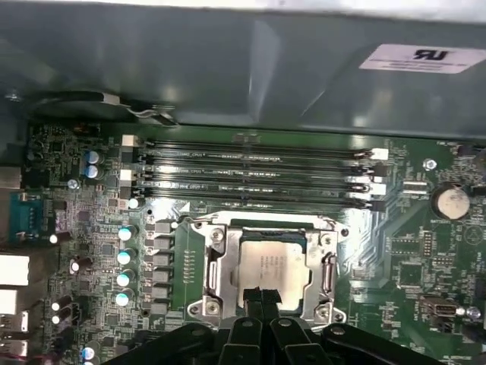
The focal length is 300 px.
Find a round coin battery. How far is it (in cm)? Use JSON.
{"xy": [453, 201], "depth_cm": 18.9}
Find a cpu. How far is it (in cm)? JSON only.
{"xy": [273, 266], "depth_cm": 18.9}
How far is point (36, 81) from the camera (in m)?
0.13
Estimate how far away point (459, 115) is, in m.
0.14
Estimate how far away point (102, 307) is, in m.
0.20
